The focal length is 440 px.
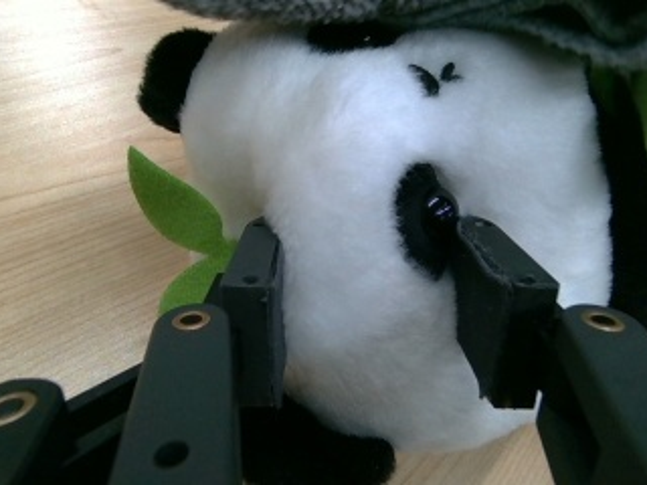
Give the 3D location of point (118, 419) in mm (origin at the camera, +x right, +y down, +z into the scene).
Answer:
(-31, 27, 67)

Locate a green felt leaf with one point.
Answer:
[172, 207]

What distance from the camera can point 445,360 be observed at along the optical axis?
9.1 cm

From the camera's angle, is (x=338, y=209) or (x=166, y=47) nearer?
(x=338, y=209)

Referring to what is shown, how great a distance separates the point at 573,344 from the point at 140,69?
0.714 ft

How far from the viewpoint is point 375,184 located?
9.3cm

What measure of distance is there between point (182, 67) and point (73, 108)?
104 millimetres

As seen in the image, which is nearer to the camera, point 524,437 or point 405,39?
point 405,39

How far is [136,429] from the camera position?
0.163 feet

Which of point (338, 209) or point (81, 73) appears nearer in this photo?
point (338, 209)

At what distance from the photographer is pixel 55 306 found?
5.54 inches

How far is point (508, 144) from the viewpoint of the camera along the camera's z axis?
0.336 feet

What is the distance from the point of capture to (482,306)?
0.078 metres

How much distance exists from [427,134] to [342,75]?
0.077ft

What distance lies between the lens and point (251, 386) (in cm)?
7.8

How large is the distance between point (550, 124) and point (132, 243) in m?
0.139

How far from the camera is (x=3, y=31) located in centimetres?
20.1

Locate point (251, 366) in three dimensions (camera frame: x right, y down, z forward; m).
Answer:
(-0.013, 0.022, 0.077)
